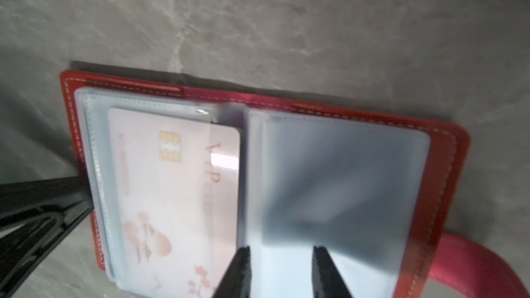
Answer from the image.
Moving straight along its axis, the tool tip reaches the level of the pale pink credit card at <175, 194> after 24 mm.
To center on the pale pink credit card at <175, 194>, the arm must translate left.
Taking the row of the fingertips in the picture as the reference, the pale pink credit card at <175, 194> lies above it.
